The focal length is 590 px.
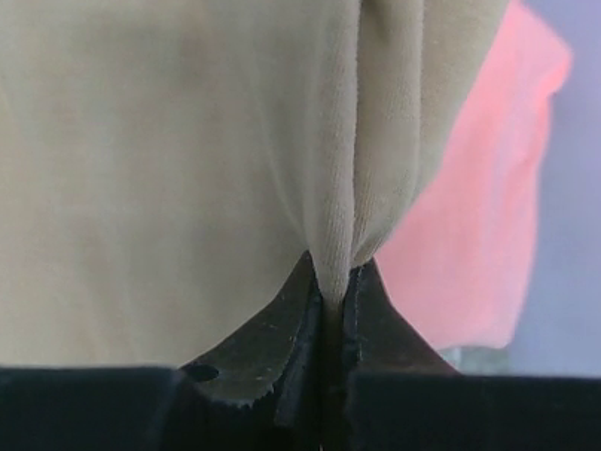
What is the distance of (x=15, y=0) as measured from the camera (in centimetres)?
18.1

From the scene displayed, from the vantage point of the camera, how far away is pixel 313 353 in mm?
87

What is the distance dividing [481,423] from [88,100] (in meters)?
0.174

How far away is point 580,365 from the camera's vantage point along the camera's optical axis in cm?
42.2

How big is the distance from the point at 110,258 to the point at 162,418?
0.538ft

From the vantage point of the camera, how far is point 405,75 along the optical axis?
118 millimetres

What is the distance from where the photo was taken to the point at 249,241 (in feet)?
0.558

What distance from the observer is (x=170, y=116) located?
175 millimetres

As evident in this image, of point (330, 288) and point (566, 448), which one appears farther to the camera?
point (330, 288)

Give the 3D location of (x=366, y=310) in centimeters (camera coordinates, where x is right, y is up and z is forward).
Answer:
(1.2, -1.5, 10.2)

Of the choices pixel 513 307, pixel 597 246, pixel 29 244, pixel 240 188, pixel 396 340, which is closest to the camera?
pixel 396 340

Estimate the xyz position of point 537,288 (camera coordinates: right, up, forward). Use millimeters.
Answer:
(185, -49, 442)

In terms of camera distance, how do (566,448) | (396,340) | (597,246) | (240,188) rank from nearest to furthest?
(566,448) → (396,340) → (240,188) → (597,246)

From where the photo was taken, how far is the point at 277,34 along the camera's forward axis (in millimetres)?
133

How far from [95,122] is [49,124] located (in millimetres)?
16

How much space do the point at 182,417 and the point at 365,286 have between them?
7.9 cm

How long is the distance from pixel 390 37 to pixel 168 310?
0.112m

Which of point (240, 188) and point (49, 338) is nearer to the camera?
point (240, 188)

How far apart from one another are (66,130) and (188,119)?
0.136 feet

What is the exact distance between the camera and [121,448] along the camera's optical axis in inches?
1.29

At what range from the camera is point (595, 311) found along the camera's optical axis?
1.332 feet

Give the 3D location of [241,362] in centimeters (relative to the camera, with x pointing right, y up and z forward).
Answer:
(-0.8, -1.8, 8.1)

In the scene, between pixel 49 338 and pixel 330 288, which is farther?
pixel 49 338
